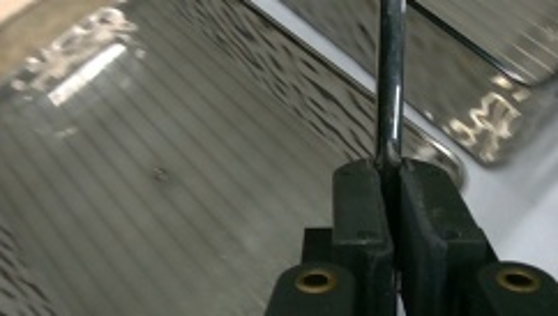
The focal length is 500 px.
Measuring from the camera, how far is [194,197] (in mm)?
262

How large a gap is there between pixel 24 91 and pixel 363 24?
0.207 meters

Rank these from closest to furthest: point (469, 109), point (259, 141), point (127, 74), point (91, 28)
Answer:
point (469, 109)
point (259, 141)
point (127, 74)
point (91, 28)

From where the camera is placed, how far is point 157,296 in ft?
0.793

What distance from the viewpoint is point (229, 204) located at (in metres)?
0.257

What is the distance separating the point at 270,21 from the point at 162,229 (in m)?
0.116

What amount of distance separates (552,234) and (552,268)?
17mm

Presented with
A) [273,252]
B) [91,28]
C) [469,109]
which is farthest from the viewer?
[91,28]

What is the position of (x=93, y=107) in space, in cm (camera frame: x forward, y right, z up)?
(30.2, -10.5, 2.9)

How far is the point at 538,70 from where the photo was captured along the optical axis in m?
0.259

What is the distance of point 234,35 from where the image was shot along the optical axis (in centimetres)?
26.6

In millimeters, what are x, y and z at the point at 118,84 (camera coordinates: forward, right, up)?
(307, -92, 43)

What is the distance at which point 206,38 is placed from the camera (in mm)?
310

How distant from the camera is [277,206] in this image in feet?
0.824

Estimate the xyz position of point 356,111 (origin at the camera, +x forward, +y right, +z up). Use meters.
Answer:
(0.202, 0.032, 0.019)

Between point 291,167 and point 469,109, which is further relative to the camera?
point 291,167

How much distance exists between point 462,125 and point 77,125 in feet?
0.693

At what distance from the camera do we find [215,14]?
26.6 cm

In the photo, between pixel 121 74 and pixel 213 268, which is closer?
pixel 213 268

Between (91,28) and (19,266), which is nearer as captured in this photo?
(19,266)

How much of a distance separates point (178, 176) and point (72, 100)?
0.088 meters

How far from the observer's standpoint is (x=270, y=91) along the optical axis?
0.279 meters

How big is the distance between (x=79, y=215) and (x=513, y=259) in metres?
0.216
